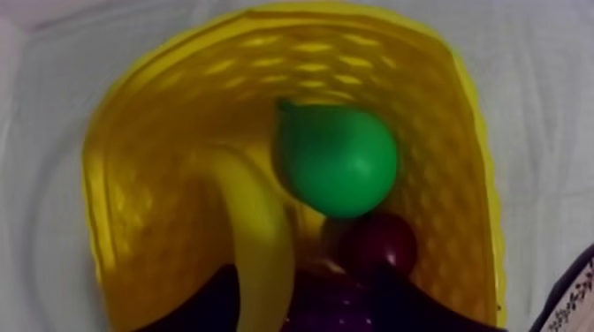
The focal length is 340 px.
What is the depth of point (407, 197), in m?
0.21
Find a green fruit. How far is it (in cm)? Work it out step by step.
Position in the image: (338, 161)
Edges: (277, 156), (399, 166)
Size in the image = sqrt((399 - 277)**2 + (166 - 156)**2) = 122 px
Physical size ~ 7.8 cm
Distance from the camera = focal length * physical size / size in the image = 340 * 7.8 / 122 = 21.7 cm
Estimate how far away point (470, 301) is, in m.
0.16
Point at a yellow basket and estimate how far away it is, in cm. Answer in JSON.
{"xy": [332, 52], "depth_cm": 18.0}
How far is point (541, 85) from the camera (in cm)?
24.5
